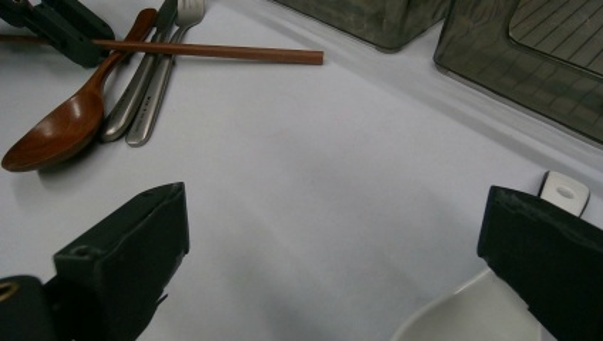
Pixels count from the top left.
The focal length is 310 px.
Q: the depth at the surface at x=440, y=158? A rough figure will do.
A: 15 centimeters
Q: Judge whether the surface at x=495, y=198 lies more than 3 centimeters away from the camera. Answer yes or no.
A: yes
Q: Distance of the surface at x=376, y=182 relative to the surface at x=275, y=157? A rough figure will do.
A: 5 centimeters
Q: In this picture, how far from the camera is the surface at x=39, y=103? A rough figure will do.
A: 21 centimeters
Q: From where this photo was taken, how far away is the surface at x=344, y=189? A rough figure will do.
A: 15 centimeters
